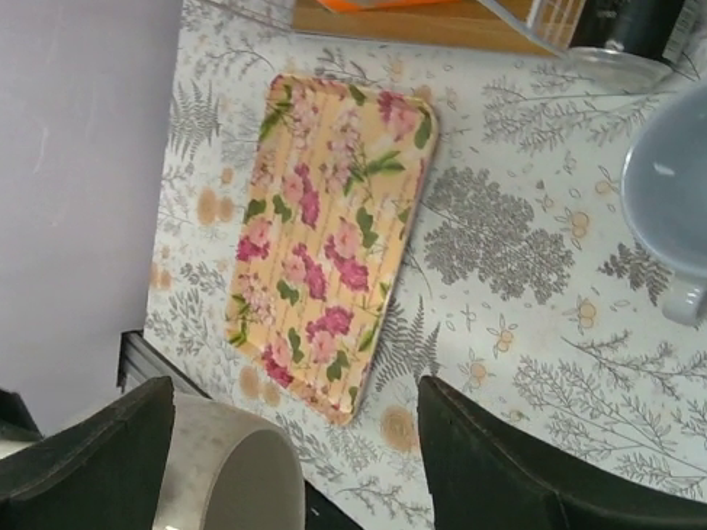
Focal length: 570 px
Q: If a pan meant to centre the handle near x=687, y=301 went the wrong way, which edge of the view would the handle drift toward, right or left?
A: right
Q: If the photo were flipped vertically, which side would the handle be on, left or right?
A: right
